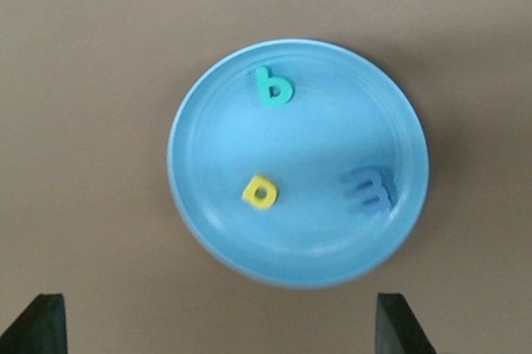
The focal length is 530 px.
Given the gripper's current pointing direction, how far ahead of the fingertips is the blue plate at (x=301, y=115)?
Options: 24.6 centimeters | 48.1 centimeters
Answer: 24.6 centimeters
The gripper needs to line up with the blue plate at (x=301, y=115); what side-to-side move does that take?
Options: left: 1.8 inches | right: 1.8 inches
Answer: right: 1.8 inches
